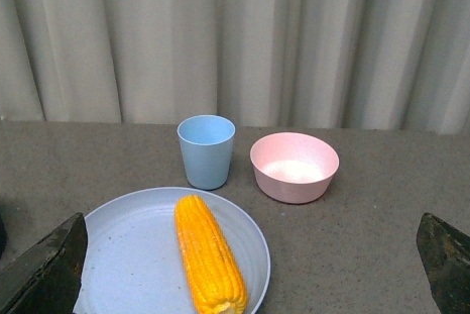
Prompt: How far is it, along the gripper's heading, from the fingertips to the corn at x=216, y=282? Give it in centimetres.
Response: 17.2 cm or so.

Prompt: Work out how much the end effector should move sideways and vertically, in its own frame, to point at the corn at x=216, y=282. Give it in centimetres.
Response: It's 0.4 cm left and 23.0 cm down.

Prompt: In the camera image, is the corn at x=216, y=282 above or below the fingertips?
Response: The corn at x=216, y=282 appears below the fingertips in the camera image.

